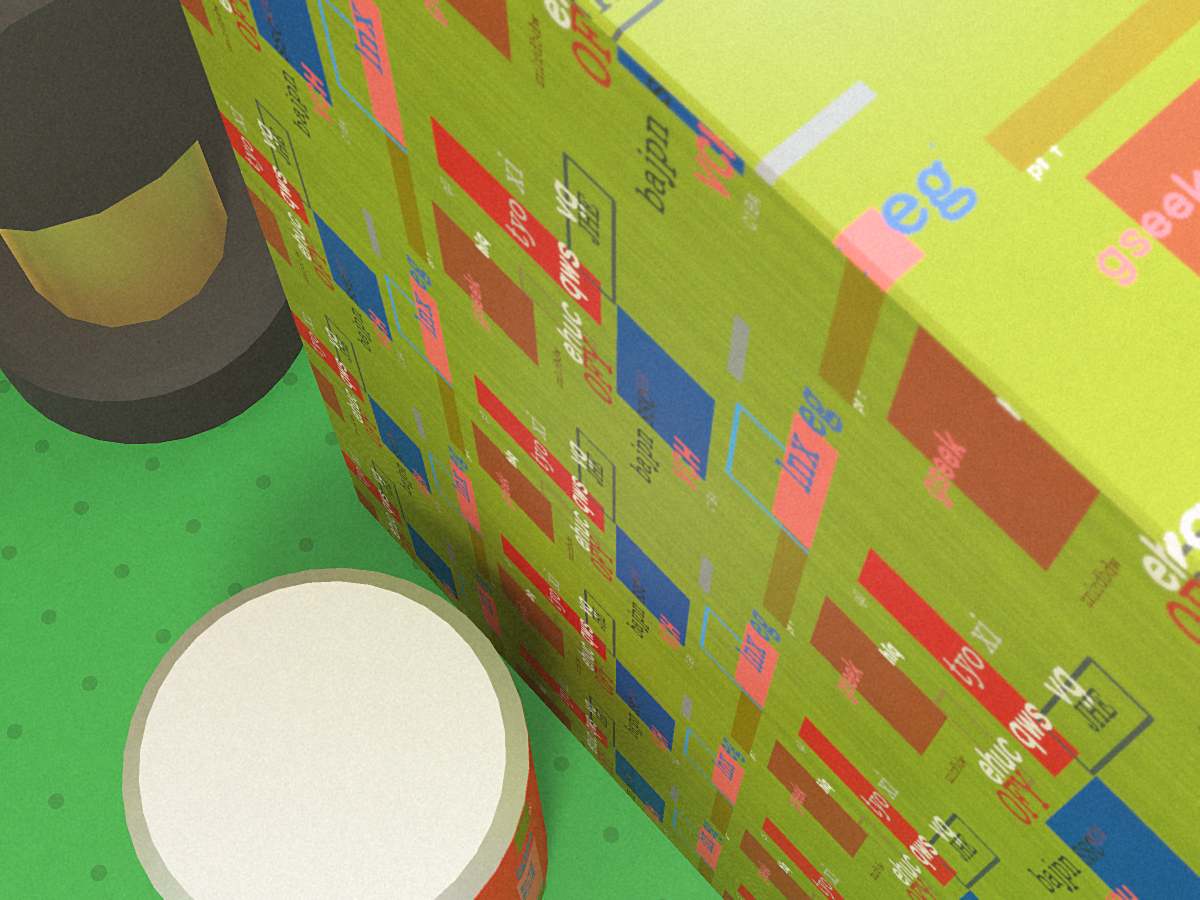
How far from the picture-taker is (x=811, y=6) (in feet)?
0.535

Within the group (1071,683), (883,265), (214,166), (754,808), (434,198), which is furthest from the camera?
(214,166)

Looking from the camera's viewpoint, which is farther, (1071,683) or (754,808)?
(754,808)

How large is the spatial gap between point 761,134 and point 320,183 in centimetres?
13.6

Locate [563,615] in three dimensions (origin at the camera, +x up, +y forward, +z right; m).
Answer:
(-0.032, 0.356, -0.007)

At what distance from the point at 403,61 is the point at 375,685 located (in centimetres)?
15.5

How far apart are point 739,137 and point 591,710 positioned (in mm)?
259

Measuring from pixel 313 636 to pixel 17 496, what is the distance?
0.531 feet

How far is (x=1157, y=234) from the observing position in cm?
15.4

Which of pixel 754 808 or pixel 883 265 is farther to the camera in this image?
pixel 754 808

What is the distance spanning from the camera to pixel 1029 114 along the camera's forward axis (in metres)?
0.159

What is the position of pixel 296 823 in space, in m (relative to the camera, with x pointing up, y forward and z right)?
(-0.066, 0.329, -0.054)

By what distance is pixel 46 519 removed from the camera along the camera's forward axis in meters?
0.469

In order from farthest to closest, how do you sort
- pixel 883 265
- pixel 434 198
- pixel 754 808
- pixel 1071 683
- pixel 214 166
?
pixel 214 166, pixel 754 808, pixel 434 198, pixel 1071 683, pixel 883 265

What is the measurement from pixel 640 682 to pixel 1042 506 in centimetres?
19.0

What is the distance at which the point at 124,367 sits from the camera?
0.446m

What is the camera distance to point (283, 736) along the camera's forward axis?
335 millimetres

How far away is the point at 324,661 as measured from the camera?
34.0 centimetres

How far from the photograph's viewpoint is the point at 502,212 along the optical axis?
0.722 ft

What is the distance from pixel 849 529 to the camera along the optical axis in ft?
0.649

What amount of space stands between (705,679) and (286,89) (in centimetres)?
11.3

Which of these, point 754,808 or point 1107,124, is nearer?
point 1107,124

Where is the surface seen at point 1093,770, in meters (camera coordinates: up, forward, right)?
(-0.033, 0.188, 0.050)
